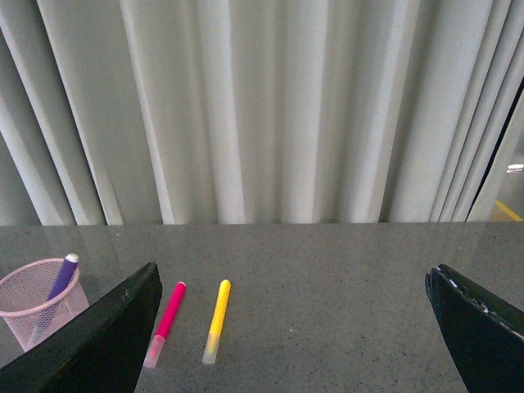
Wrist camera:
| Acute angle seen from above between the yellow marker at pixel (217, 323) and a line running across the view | 86° |
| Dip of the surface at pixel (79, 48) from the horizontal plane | 82° |
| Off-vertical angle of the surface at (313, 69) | 3° |
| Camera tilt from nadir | 62° |
